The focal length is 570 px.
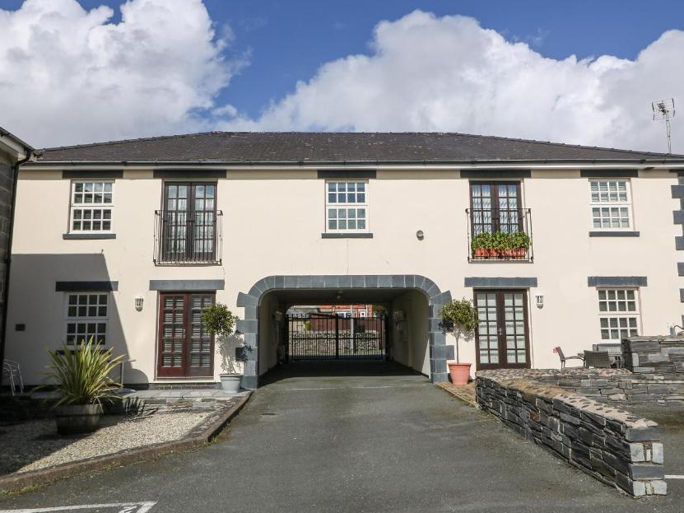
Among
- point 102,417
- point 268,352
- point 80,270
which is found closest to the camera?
point 102,417

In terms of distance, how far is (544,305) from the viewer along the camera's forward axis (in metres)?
14.8

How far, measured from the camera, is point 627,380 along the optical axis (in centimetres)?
1096

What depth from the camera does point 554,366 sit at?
1465cm

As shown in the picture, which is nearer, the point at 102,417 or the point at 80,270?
the point at 102,417

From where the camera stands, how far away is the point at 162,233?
48.4ft

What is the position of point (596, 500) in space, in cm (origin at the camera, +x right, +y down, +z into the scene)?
(244, 234, 550)

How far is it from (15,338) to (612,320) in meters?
15.2

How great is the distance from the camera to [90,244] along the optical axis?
1457 centimetres

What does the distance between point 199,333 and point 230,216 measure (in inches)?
122

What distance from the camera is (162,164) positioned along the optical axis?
48.0 feet

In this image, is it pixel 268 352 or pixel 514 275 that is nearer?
pixel 514 275

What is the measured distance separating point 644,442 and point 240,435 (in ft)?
19.5

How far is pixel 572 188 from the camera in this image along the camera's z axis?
50.0 ft

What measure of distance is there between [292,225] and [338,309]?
1338 inches

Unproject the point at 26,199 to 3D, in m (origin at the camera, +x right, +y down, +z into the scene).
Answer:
(-8.08, -1.46, 14.63)

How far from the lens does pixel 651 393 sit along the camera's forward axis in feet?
35.6

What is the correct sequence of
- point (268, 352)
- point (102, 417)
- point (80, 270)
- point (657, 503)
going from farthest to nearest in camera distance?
point (268, 352)
point (80, 270)
point (102, 417)
point (657, 503)

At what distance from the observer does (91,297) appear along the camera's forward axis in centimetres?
1460

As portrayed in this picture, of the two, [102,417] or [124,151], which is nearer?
[102,417]

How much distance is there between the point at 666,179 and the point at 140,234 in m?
14.0

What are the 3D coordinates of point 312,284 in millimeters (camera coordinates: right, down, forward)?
(-751, 707, 14480)

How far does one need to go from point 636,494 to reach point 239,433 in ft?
19.5
